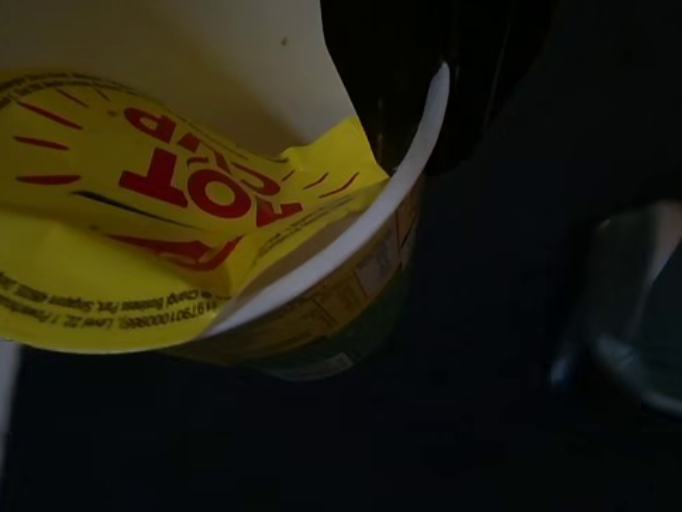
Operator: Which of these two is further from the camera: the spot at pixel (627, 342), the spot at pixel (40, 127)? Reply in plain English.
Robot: The spot at pixel (627, 342) is farther.
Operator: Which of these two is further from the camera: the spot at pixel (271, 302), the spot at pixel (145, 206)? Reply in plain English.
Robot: The spot at pixel (145, 206) is farther.
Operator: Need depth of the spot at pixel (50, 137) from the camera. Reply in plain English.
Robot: Approximately 9.5 cm.
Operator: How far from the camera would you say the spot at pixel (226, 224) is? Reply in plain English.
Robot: Around 11.1 cm.
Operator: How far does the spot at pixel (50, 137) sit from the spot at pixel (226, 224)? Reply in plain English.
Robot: Approximately 3.3 cm.
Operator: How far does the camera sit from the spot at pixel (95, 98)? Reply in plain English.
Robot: 10.7 cm or so.
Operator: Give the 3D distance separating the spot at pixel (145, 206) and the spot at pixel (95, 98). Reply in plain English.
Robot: Roughly 2.4 cm in a straight line.
